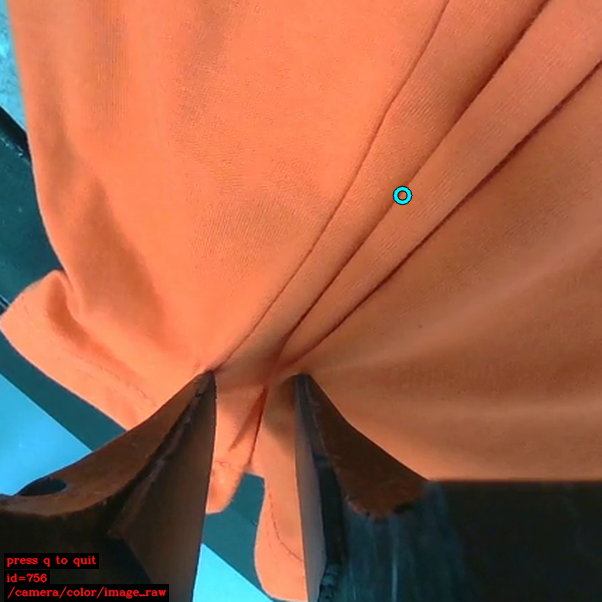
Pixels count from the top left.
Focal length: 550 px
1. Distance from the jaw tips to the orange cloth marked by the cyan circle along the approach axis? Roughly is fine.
10 millimetres
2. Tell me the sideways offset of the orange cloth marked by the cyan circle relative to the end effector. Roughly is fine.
right 32 millimetres
